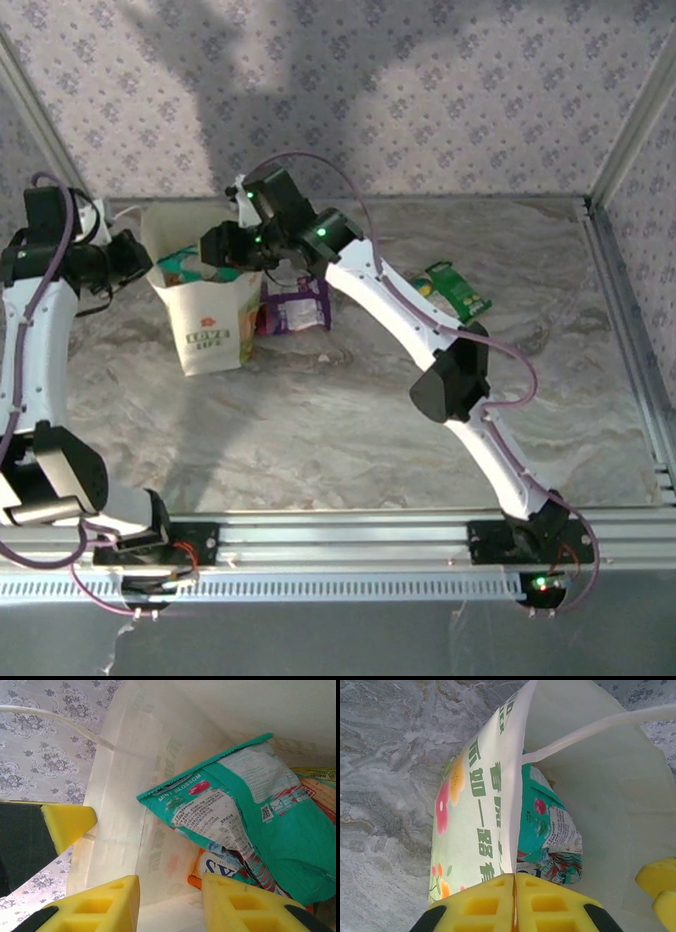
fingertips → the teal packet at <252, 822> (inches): 3.5
